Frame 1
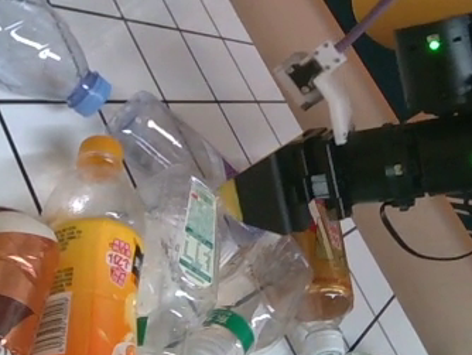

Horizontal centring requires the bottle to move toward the right.
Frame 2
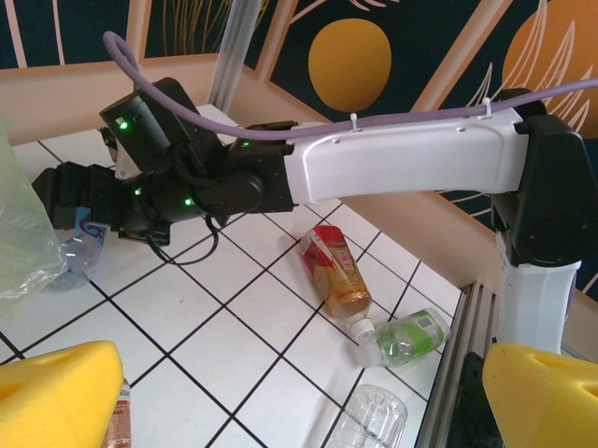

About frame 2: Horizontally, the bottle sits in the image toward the right.
